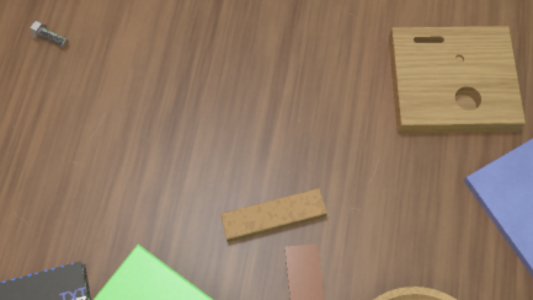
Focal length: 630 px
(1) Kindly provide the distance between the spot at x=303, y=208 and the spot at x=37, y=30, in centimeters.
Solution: 25.7 centimetres
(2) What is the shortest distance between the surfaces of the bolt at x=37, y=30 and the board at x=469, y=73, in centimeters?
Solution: 25.8 centimetres
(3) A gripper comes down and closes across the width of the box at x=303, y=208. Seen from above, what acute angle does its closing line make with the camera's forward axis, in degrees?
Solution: 15°
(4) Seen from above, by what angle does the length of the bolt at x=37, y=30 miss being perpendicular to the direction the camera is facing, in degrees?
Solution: 29°
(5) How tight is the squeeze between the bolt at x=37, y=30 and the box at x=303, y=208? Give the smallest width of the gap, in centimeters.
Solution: 19.0 centimetres
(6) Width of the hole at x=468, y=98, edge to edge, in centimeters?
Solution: 2.0 centimetres
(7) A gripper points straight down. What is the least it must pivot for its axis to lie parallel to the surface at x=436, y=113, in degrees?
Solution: 90°
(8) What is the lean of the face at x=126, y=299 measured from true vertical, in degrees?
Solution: 90°
